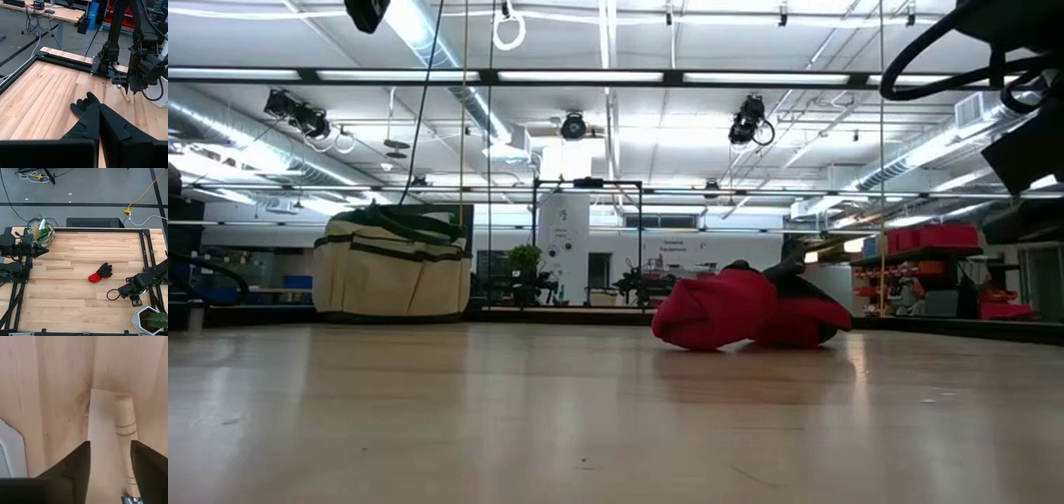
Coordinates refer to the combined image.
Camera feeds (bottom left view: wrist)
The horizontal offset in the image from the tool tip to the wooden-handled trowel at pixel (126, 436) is 1.2 centimeters right.
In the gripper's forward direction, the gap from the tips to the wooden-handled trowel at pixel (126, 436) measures 1.0 centimeters.
